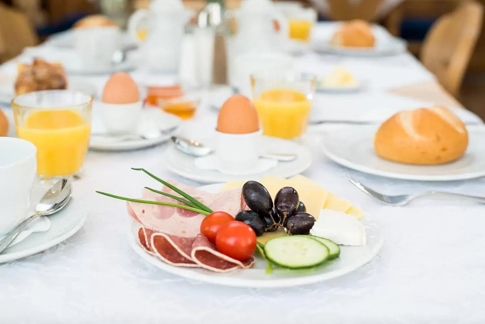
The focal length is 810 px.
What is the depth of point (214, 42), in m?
1.244
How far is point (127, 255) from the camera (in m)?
0.637
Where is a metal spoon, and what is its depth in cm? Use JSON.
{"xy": [207, 150], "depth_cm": 84.9}
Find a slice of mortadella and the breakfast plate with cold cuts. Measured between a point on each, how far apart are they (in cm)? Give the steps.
Slice of mortadella: at (182, 215), depth ~ 64.7 cm
Breakfast plate with cold cuts: at (251, 231), depth ~ 59.1 cm
Gap across the image ~ 5.5 cm
Depth gap = 64.7 - 59.1 = 5.6 cm
Distance = sqrt(gap across the image**2 + depth gap**2) = sqrt(5.5**2 + 5.6**2) = 7.8 cm
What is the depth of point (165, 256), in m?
0.585
